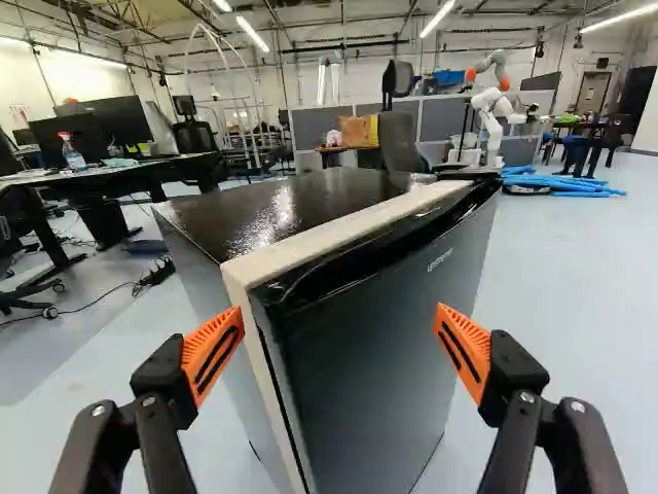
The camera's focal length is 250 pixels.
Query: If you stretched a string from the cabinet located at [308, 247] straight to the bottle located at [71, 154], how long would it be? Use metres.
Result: About 2.059 m
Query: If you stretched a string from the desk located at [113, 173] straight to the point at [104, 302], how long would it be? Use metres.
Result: About 0.843 m
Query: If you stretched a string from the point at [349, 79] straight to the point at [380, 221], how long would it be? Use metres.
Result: About 7.757 m
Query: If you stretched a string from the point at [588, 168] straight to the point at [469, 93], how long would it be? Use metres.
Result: About 2.025 m
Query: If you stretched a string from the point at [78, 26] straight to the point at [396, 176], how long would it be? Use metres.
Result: About 7.481 m
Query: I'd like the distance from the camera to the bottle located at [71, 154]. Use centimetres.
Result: About 141.5 cm
